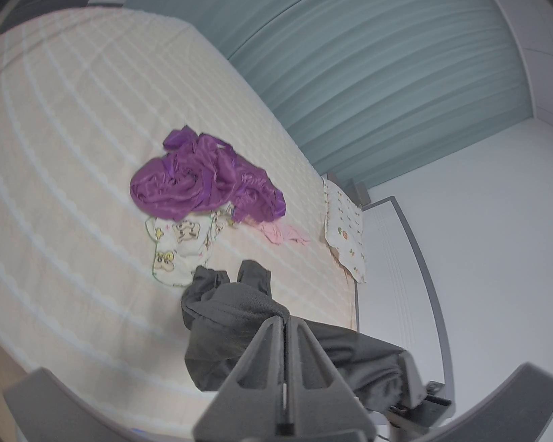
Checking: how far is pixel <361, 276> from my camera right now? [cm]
95.5 cm
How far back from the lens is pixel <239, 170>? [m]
0.403 m
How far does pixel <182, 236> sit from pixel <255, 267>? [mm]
198 mm
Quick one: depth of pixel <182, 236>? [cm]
28.1 cm
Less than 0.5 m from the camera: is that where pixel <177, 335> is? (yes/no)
yes
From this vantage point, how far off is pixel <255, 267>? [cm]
42.0 cm
